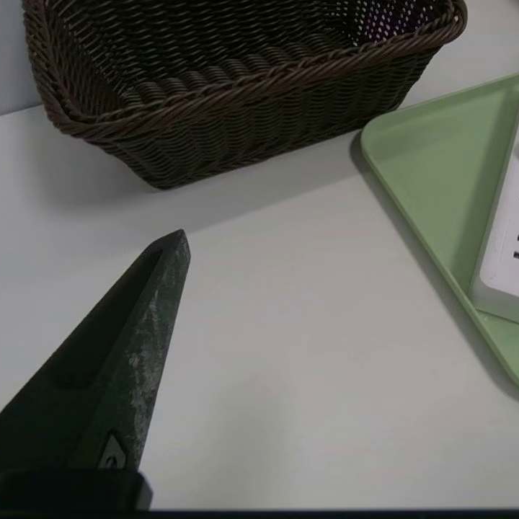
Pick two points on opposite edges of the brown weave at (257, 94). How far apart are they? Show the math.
True size ≈ 26.8 cm
Opposite edges: (40, 94), (406, 94)
Apparent size = 406 − 40 = 366 px
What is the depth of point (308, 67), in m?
0.30
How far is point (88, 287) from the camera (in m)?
0.33
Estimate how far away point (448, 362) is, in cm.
29.1
